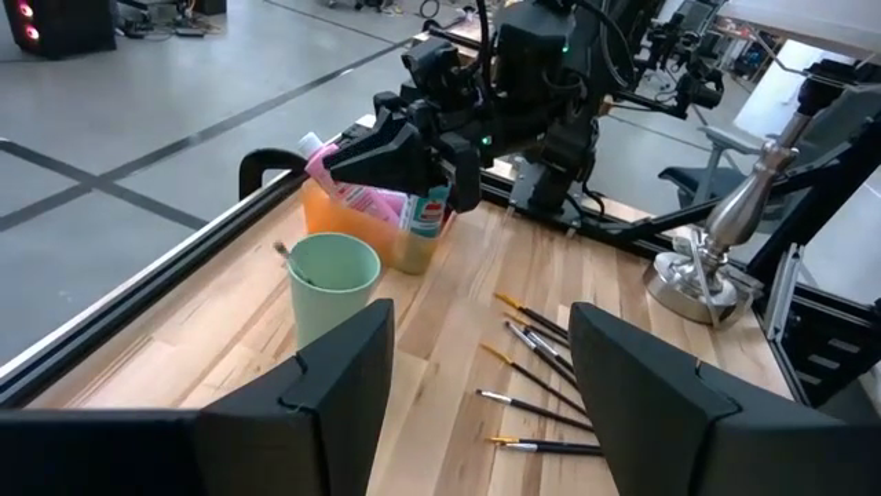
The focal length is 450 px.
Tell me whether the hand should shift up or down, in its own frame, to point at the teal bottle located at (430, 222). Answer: You'd move down.
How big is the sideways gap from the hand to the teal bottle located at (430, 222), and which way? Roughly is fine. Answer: Just about 3 centimetres left.
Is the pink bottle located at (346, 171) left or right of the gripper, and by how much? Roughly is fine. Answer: Best guess: 9 centimetres left.
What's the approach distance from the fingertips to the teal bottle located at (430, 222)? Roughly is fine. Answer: 41 centimetres in the pointing direction.
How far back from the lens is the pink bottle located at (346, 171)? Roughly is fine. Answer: 36 centimetres.
